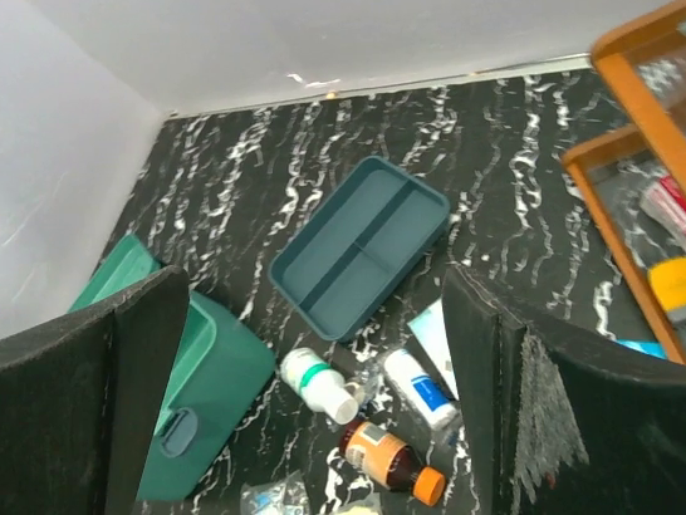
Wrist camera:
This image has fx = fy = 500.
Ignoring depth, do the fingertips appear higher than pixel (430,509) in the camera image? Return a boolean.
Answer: True
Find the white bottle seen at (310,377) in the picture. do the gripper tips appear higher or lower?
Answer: Higher
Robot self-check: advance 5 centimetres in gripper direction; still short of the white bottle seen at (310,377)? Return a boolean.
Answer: True
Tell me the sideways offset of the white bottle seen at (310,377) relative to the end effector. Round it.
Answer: 0.02 metres left
